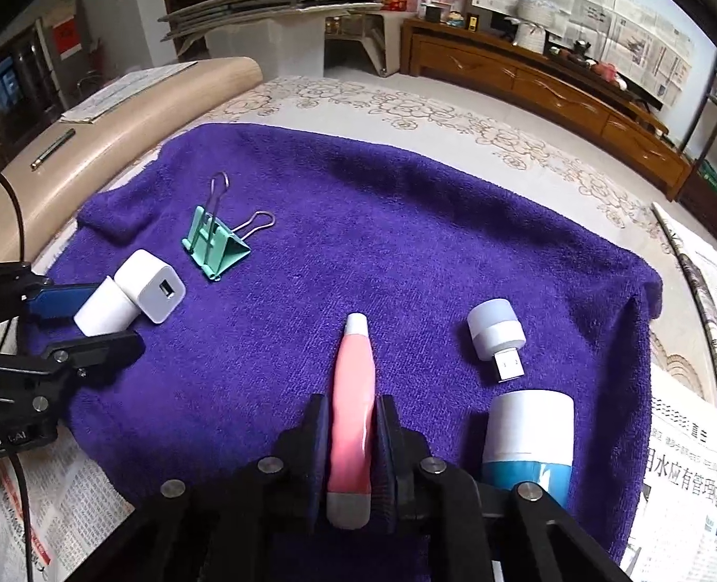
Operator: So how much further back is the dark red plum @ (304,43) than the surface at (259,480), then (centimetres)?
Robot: No dark red plum in this image.
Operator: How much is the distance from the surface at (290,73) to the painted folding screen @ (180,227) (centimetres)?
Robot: Not in this picture.
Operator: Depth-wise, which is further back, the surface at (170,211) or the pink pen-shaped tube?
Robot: surface at (170,211)
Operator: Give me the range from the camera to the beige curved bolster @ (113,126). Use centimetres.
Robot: 24.6
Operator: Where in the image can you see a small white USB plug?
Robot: (494,334)
